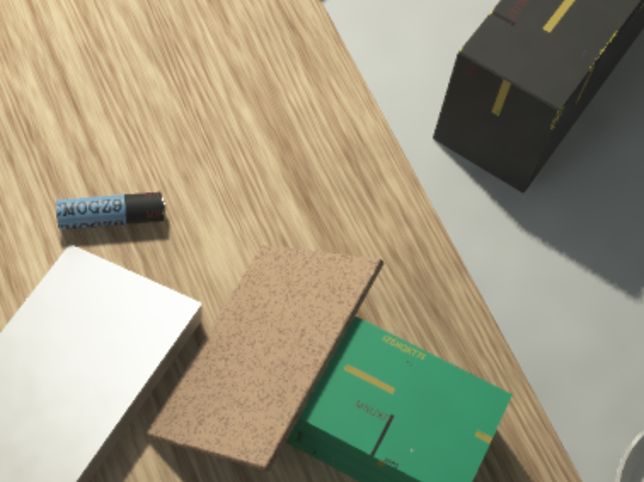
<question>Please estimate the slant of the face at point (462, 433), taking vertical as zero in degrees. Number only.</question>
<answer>90</answer>
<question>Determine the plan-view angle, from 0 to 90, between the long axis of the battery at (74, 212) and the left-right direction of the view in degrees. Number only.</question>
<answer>8</answer>
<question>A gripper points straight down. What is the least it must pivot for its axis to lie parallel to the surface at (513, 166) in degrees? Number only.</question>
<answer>0</answer>
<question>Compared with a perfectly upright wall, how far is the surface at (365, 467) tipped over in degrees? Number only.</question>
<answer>0</answer>
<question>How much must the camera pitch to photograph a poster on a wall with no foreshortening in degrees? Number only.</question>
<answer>62</answer>
